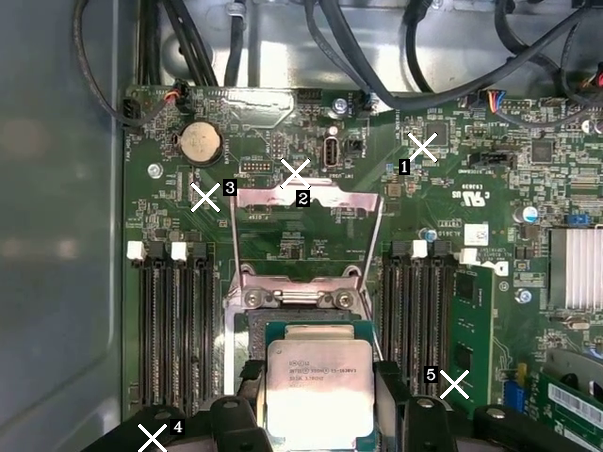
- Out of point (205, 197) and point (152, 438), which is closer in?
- Point (152, 438).
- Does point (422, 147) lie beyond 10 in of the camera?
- No.
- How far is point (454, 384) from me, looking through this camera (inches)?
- 7.3 in.
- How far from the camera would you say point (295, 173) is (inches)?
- 7.6 in.
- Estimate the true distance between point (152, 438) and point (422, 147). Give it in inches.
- 6.9 in.
